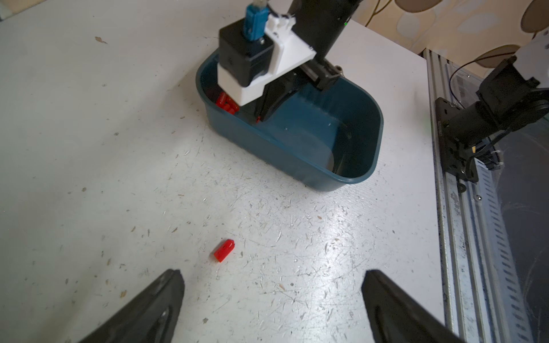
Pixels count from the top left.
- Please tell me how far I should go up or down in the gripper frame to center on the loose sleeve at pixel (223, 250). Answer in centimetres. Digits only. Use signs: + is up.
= -8.0
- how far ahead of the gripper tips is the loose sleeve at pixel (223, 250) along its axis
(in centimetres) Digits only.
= 8.6
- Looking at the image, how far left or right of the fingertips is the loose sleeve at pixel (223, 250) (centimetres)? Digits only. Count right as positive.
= -5.4
